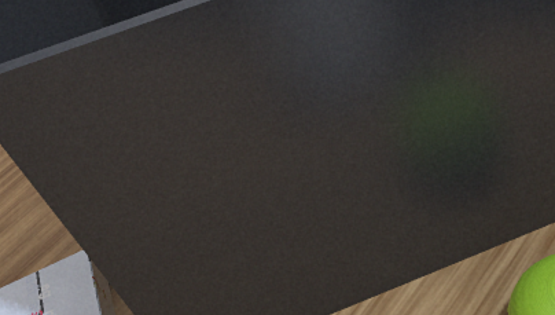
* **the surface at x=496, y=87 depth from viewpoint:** 318 mm
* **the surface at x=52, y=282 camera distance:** 444 mm
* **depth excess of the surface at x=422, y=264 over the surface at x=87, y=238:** 81 mm
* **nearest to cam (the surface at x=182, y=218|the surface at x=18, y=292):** the surface at x=182, y=218
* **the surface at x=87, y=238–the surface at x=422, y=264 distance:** 186 mm
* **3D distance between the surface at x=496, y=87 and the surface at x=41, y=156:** 198 mm
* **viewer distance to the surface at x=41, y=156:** 282 mm
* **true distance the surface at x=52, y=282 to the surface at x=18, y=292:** 21 mm
